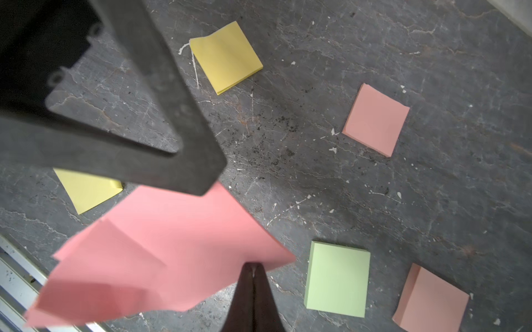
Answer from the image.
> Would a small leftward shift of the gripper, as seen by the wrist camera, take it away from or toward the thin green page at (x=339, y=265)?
Away from
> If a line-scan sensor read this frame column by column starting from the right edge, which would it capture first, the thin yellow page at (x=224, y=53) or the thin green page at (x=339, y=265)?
The thin green page
